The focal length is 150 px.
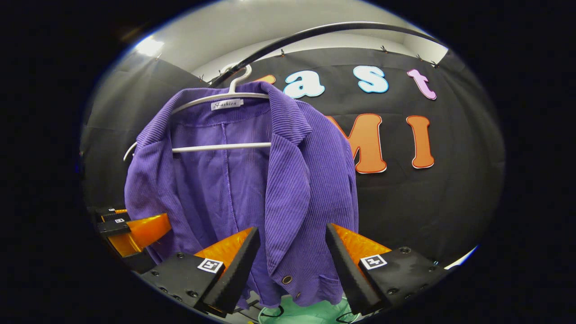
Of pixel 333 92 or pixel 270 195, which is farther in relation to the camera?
pixel 333 92

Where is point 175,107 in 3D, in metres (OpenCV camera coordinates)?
(-0.206, -0.121, 0.179)

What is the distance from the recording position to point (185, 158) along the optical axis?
21.6cm

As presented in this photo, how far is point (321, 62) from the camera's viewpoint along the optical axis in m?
0.696

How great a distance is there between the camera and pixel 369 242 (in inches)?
3.53

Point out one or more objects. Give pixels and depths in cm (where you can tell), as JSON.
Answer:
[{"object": "green hamper", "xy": [310, 312]}, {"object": "black rail", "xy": [315, 33]}, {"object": "purple ribbed jacket", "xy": [252, 180], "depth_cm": 23.9}, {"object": "white hanger", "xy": [234, 94]}]

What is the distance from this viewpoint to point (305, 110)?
233 mm

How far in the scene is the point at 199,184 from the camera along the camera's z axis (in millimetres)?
234

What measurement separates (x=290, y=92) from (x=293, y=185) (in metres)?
0.754

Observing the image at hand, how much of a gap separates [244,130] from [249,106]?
51 millimetres

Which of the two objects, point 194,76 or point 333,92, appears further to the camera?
point 194,76

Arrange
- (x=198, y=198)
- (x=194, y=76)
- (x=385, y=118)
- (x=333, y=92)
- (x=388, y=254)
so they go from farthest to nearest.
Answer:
(x=194, y=76) > (x=333, y=92) > (x=385, y=118) > (x=198, y=198) > (x=388, y=254)

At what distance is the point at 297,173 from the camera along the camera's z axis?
20.0cm

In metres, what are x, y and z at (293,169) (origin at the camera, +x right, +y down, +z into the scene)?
(0.006, 0.006, 0.200)

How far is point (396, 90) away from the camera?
0.556 m

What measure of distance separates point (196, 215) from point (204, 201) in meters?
0.040

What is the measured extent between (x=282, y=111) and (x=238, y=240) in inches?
7.70

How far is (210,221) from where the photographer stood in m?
0.243
